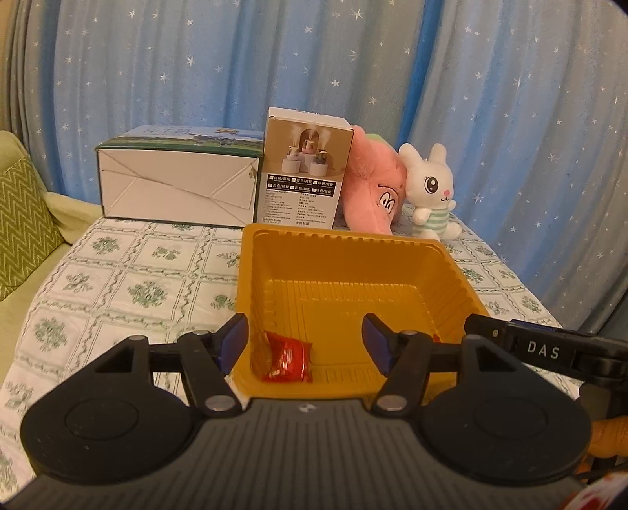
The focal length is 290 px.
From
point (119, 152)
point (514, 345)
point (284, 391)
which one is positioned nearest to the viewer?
point (514, 345)

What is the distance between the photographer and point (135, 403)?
5.3 centimetres

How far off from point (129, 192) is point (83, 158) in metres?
0.711

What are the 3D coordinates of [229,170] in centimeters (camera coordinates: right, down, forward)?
(-11.4, -11.4, 41.4)

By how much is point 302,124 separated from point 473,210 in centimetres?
62.3

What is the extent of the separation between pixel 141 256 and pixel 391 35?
0.642 meters

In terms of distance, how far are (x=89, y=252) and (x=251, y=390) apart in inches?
13.08

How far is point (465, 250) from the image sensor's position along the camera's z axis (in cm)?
54.2

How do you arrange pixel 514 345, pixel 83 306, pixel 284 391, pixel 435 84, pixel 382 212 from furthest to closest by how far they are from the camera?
pixel 435 84, pixel 382 212, pixel 83 306, pixel 284 391, pixel 514 345

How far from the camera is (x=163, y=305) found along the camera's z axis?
0.988ft

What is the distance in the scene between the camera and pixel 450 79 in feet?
1.772

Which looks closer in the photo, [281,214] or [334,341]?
[334,341]

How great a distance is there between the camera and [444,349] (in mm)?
87

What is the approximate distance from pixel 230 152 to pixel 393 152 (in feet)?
0.941

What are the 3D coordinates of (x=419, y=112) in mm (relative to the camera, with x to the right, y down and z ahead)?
(262, -316, 594)

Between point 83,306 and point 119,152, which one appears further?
point 119,152

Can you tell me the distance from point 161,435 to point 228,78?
31.59 inches

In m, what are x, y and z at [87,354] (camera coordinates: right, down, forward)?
(-0.222, 0.108, 0.221)

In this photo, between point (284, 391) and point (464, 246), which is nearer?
point (284, 391)

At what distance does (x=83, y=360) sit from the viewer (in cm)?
21.3

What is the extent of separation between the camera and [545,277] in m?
0.865

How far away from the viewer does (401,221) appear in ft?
1.937

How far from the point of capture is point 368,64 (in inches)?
21.92
